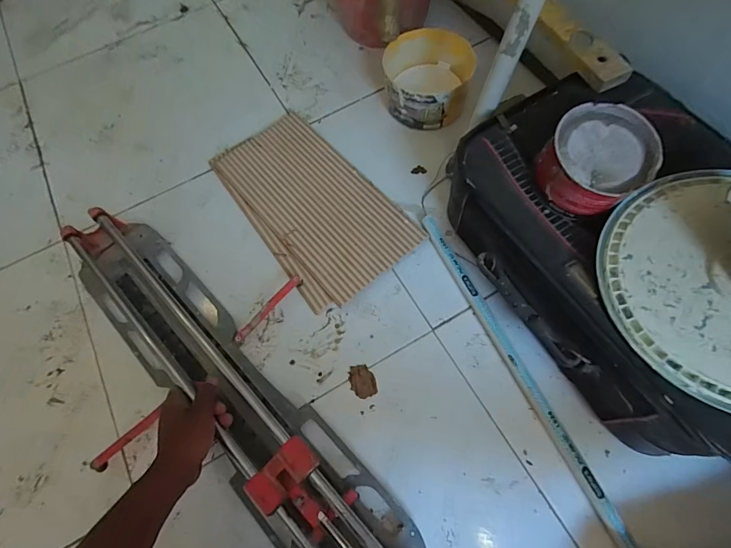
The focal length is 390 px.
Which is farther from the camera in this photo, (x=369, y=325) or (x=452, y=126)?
(x=452, y=126)

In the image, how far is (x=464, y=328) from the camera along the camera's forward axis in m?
0.63

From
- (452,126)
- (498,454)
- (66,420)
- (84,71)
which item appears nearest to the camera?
(498,454)

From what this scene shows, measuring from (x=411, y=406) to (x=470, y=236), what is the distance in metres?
0.28

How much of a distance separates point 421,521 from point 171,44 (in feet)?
3.70

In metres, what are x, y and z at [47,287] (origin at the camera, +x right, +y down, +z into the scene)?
(-0.571, 0.024, 0.698)

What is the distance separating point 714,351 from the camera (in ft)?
1.39

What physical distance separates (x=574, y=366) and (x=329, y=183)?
50.0 cm

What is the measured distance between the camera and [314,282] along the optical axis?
658mm

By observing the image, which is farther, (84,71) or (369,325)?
(84,71)

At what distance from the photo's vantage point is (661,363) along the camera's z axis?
42.5 cm

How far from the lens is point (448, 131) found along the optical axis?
77.1 centimetres

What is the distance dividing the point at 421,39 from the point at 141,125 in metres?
0.61

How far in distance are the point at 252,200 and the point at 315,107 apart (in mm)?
267

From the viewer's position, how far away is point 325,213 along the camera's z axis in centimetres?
70.5

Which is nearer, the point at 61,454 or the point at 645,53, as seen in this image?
the point at 61,454

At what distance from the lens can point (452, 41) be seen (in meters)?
0.77

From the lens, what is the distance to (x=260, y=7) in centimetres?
99.0

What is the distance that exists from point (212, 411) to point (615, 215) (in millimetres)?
577

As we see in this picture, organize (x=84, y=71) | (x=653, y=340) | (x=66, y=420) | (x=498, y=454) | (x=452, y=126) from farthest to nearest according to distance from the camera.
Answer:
(x=84, y=71) → (x=452, y=126) → (x=66, y=420) → (x=498, y=454) → (x=653, y=340)

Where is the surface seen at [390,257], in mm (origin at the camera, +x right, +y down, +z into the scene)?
(42, -29, 666)

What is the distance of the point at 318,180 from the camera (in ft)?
2.42

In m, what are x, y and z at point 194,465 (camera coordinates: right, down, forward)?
(-0.201, 0.226, 0.459)
